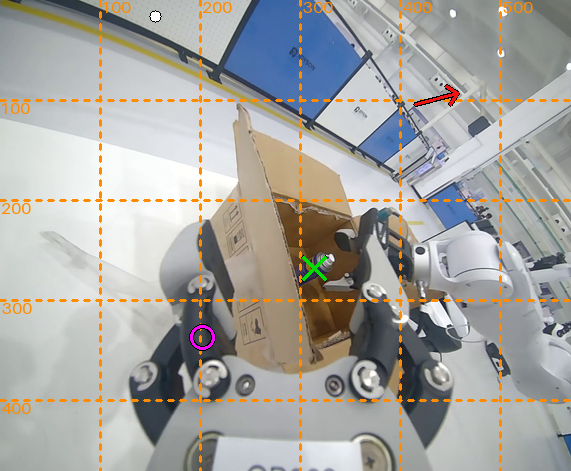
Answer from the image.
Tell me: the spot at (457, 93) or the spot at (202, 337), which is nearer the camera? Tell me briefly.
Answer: The spot at (202, 337).
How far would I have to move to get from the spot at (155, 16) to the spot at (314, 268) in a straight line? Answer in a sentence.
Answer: I get 2.28 m.
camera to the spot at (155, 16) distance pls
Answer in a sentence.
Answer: It's roughly 1.47 m from the lens.
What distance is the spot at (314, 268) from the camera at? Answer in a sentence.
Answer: The spot at (314, 268) sits about 0.45 m away.
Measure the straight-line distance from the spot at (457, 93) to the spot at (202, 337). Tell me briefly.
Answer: About 6.80 m.
